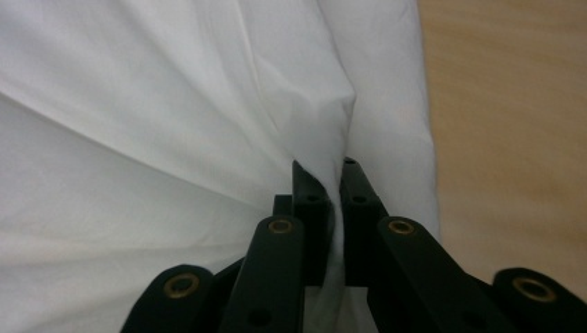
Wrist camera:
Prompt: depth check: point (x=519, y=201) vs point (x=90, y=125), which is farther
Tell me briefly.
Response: Point (x=90, y=125) is more distant.

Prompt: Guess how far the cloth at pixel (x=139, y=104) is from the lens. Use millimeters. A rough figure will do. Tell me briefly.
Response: Looks like 148 millimetres.

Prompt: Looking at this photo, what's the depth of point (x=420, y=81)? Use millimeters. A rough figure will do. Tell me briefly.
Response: It's about 140 millimetres away.

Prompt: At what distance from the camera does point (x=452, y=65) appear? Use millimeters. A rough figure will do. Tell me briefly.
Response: 146 millimetres.

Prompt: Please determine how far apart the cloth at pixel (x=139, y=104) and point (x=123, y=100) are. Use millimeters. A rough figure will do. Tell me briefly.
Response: The distance is about 9 millimetres.

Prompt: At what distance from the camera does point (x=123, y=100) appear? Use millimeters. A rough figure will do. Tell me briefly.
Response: Its depth is about 149 millimetres.

